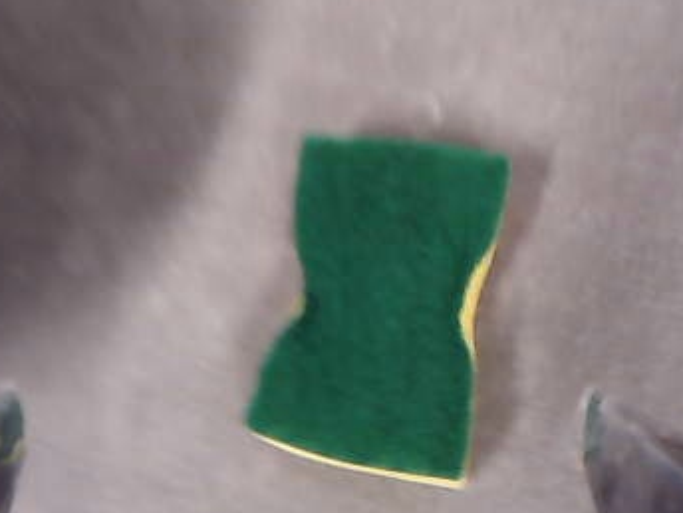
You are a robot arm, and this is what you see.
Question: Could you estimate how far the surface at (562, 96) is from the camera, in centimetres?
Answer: Looks like 30.6 centimetres.

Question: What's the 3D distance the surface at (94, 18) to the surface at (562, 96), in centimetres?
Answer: Roughly 18.4 centimetres.

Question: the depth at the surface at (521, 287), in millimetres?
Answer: Somewhere near 293 millimetres.

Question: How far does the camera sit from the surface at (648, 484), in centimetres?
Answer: That's 11.5 centimetres.

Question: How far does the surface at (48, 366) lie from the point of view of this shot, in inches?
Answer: Somewhere near 12.6 inches.

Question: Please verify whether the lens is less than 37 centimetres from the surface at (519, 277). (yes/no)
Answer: yes

